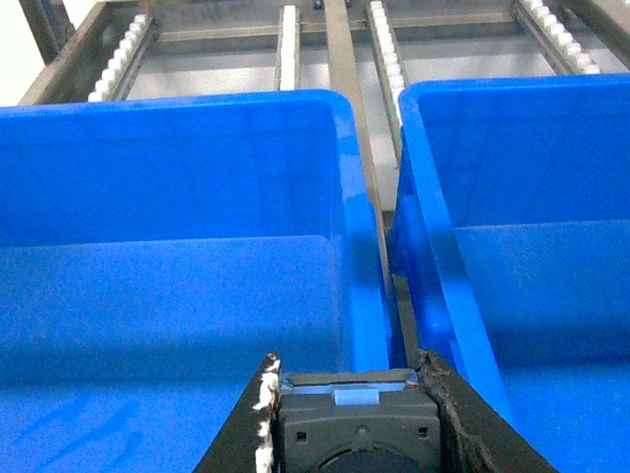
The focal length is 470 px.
The image puts the point at (491, 5) at a depth of 93.6 cm.
From the camera's viewpoint, the farther of the point at (355, 156) and the point at (83, 294) is the point at (83, 294).
Of the point at (472, 142) and the point at (472, 38), the one farther from the camera is the point at (472, 38).
The camera sees the point at (197, 379) at a depth of 37.4 cm.
From the point at (133, 15) to the point at (83, 294) it is 68.9 cm.
From the point at (491, 5) to the point at (355, 156) it is 80.2 cm.
The distance between the lens and the point at (133, 15) is 91.2 cm.
